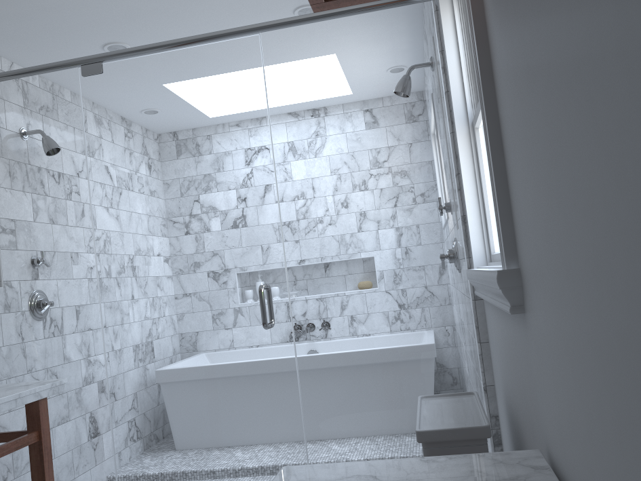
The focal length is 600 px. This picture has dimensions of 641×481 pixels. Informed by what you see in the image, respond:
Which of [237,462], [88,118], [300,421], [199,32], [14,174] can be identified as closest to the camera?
[199,32]

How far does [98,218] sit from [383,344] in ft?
10.6

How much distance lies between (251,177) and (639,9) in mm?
6778

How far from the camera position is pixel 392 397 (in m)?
5.39

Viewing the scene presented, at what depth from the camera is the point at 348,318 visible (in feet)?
20.8

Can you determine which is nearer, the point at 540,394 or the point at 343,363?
the point at 540,394

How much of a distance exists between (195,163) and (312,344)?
2.74 m

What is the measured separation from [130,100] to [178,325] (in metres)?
2.68

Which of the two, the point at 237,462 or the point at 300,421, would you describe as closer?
the point at 237,462

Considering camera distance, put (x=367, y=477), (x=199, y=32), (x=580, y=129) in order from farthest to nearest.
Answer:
(x=199, y=32)
(x=367, y=477)
(x=580, y=129)

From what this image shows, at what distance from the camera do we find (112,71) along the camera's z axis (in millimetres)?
6727

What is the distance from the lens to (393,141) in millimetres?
7332

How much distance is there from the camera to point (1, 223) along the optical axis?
18.7ft

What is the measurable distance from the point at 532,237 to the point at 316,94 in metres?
6.62

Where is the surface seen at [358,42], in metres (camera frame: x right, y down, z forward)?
(0.43, -2.26, 6.86)

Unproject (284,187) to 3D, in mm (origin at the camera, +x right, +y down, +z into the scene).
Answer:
(-420, -618, 7042)

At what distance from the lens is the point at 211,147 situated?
7.40 m

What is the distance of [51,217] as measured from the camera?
5.95m

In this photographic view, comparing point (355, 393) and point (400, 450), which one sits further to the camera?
point (355, 393)

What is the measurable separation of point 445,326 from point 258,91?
3.63 metres

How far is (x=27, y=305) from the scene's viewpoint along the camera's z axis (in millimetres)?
5366

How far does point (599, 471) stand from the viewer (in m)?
0.79

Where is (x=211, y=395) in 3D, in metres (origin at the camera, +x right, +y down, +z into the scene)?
(-0.98, 1.39, 5.41)
